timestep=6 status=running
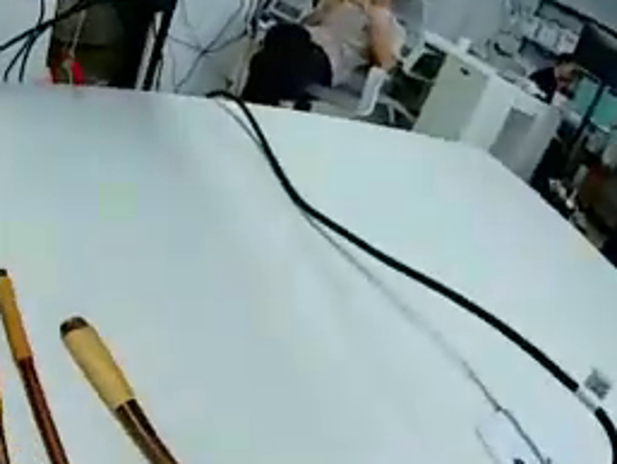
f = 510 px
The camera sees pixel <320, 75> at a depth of 83 inches.
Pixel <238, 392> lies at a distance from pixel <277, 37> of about 77 inches.
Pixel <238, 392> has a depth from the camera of 9 inches.
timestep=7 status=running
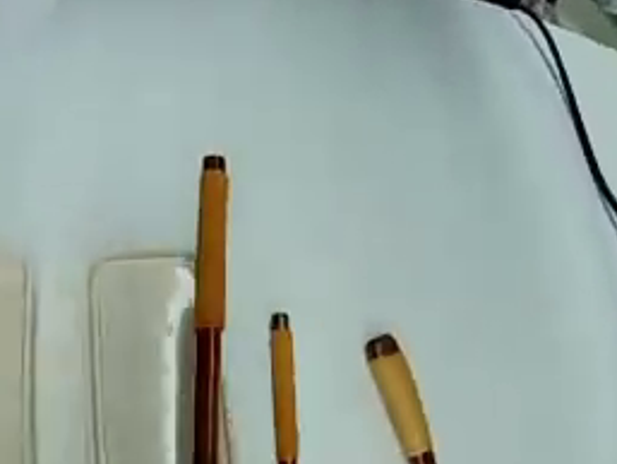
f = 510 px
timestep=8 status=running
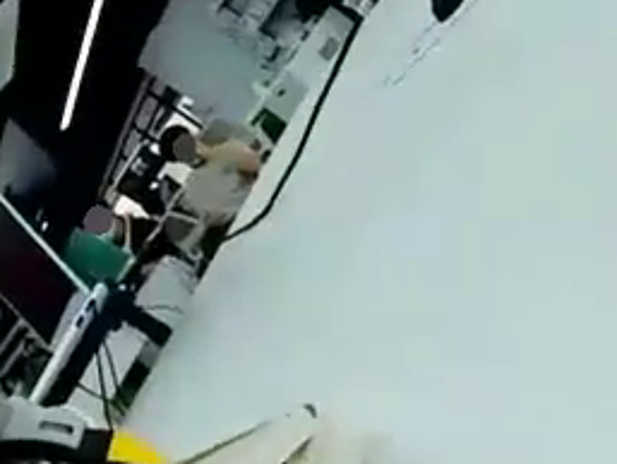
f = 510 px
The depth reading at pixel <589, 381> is 4 inches.
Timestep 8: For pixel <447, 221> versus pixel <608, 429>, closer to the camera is pixel <608, 429>.
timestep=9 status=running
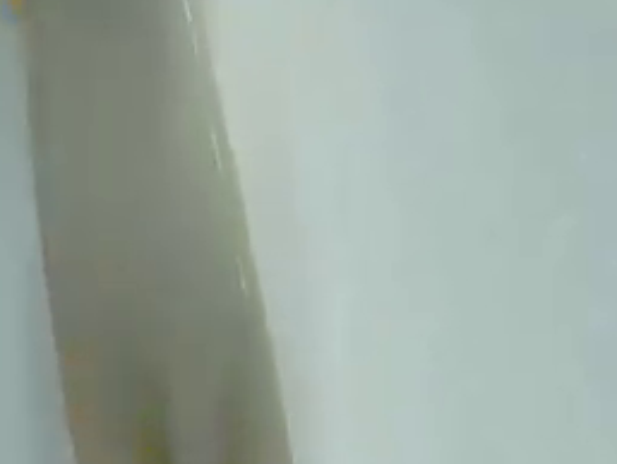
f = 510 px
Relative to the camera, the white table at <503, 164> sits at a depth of 7 inches.
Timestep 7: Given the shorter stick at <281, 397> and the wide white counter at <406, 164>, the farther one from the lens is the wide white counter.
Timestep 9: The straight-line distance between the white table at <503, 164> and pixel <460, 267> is 2 inches.
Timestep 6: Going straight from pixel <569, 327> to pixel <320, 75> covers 71 inches.
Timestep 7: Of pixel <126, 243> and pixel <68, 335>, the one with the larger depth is pixel <126, 243>.
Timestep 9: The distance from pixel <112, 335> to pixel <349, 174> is 4 inches.
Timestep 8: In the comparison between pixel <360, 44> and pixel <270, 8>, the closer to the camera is pixel <360, 44>.
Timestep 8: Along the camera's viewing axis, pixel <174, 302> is 79 inches out.
